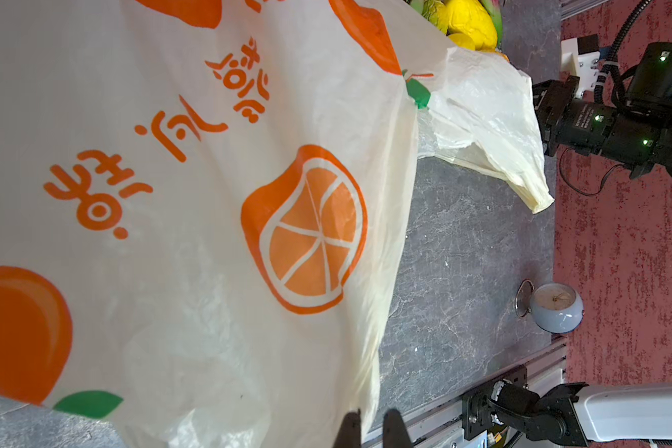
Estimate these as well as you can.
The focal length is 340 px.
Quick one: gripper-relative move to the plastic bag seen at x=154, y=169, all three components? Go 8.7 centimeters to the left, 4.8 centimeters up and 7.1 centimeters forward.
